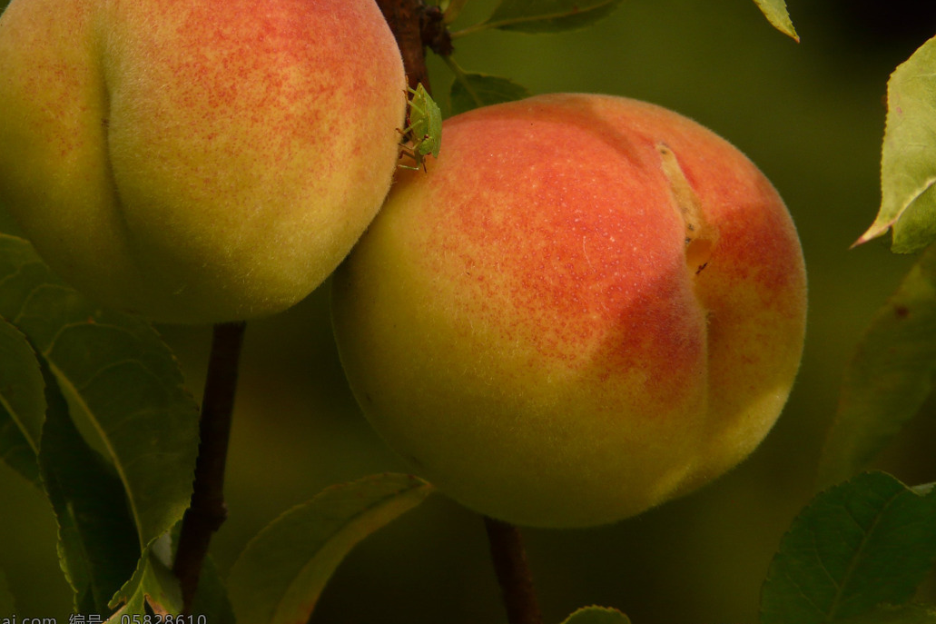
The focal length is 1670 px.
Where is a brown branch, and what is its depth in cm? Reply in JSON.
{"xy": [513, 575], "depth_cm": 28.2}
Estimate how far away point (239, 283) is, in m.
0.236
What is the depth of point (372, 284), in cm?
25.2
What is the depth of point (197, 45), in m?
0.226
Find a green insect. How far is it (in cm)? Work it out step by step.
Location: (419, 129)
Edges: (415, 171), (423, 85)
Span in the image = √((423 - 415)² + (171 - 85)²) = 86 px
Actual span ≈ 1.3 cm
Distance = focal length · actual span / span in the image = 1670 · 1.3 / 86 = 25.2 cm
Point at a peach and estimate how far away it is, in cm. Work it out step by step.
Location: (575, 310)
Edges: (342, 359), (800, 261)
Span in the image = √((800 - 342)² + (359 - 261)²) = 468 px
Actual span ≈ 6.9 cm
Distance = focal length · actual span / span in the image = 1670 · 6.9 / 468 = 24.6 cm
